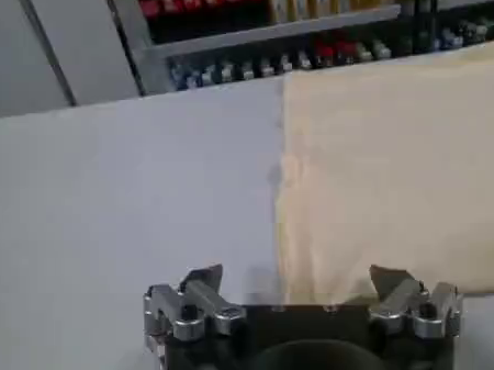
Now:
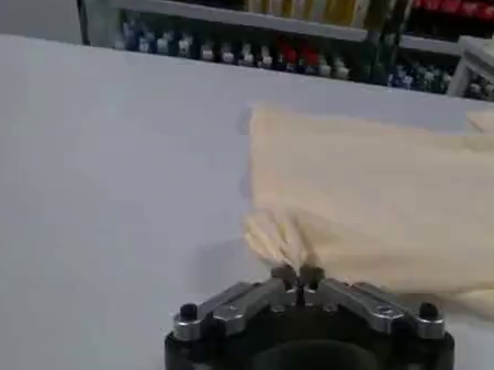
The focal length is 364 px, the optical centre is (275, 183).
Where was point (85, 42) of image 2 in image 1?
[140, 94]
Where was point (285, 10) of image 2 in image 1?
[312, 11]
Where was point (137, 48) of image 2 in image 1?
[186, 87]
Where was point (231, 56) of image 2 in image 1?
[270, 70]
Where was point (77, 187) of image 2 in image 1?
[141, 217]
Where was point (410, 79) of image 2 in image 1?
[460, 39]
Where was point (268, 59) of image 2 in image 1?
[306, 62]
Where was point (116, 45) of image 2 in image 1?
[168, 90]
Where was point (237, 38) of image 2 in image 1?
[274, 52]
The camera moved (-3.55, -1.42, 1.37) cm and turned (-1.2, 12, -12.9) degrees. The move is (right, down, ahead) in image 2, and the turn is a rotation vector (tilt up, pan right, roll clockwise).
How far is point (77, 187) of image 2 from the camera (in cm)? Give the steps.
Match in image 1: (141, 217)
Lens distortion: small
Without the rotation = (141, 217) rotated by (1.2, -12, 12.9) degrees = (42, 169)
Parallax in x = 42 - 77 = -35 px
Pixels from centre = 42 - 275 = -233 px
Depth = (focal length · move right - pixels from centre · move ahead) / parallax = (364 · (-3.55) - (-233) · 1.37) / (-35) = (-1292.2 - (-319.21)) / (-35) = -972.99 / (-35) = 27.8 cm
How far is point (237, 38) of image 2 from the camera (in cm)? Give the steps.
Match in image 1: (274, 52)
Lens distortion: small
Without the rotation = (274, 52) rotated by (1.2, -12, 12.9) degrees = (228, 36)
Parallax in x = 228 - 237 = -9 px, too small to triangulate
Depth by eye ≈ 144.6 cm
